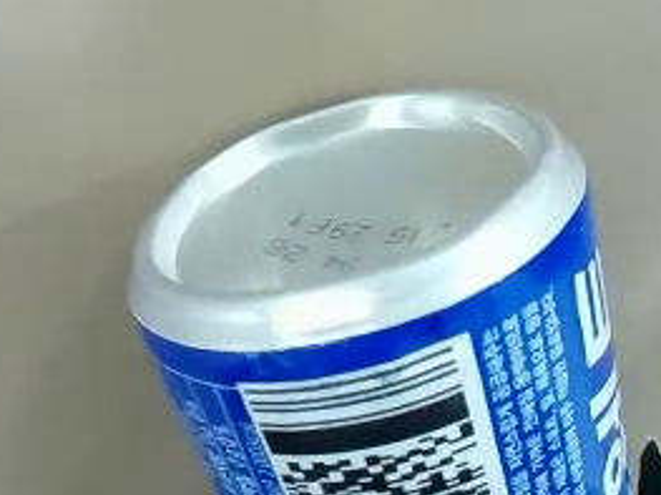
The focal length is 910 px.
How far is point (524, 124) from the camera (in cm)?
10.1
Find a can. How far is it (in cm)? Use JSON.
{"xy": [370, 300], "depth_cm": 7.9}
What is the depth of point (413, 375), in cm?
8.1
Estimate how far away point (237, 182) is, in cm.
10.8
